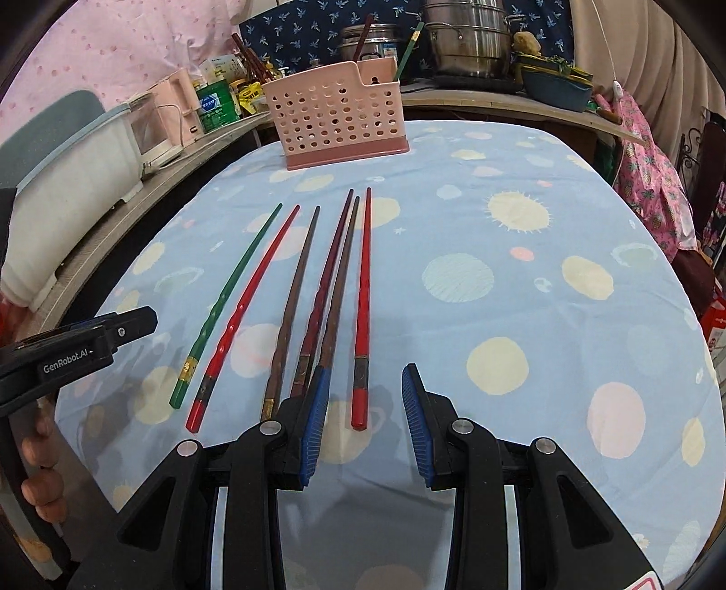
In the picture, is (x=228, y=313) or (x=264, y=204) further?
(x=264, y=204)

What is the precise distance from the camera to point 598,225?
0.19 m

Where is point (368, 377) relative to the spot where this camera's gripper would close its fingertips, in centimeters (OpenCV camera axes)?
(0.1, 0.2, 1.7)

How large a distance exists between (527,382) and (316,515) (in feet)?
0.41

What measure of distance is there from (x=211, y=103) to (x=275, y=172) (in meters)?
0.55

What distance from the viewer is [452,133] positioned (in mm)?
387

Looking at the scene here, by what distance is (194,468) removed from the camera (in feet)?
0.18

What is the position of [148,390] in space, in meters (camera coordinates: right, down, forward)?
(-0.168, 0.067, 0.163)

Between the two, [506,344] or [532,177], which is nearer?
[506,344]

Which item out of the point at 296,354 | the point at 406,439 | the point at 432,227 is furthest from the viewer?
the point at 432,227

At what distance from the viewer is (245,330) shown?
186 mm

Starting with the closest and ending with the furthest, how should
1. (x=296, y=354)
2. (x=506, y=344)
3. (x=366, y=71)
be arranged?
(x=506, y=344) → (x=296, y=354) → (x=366, y=71)

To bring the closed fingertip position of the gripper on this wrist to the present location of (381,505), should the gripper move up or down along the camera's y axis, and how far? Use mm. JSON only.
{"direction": "down", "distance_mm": 53}

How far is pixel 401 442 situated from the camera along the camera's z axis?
12.1 centimetres

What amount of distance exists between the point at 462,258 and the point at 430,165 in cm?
17.2

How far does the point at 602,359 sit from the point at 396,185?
9.79 inches

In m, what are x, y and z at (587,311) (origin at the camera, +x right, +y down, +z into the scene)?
(0.147, 0.004, 0.142)

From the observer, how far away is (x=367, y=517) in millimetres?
100

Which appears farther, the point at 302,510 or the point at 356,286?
the point at 356,286

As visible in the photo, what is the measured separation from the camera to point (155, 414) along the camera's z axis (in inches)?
5.87

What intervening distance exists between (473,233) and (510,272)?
50 millimetres

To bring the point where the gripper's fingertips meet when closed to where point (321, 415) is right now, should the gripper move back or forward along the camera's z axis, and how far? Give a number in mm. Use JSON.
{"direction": "back", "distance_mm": 27}

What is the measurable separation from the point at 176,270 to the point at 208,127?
2.275 feet

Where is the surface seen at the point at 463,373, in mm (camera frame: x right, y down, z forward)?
(51, 36, 139)

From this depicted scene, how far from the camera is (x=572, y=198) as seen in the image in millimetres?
224

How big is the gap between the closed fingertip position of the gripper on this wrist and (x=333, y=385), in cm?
2.7

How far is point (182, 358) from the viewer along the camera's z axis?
179 millimetres
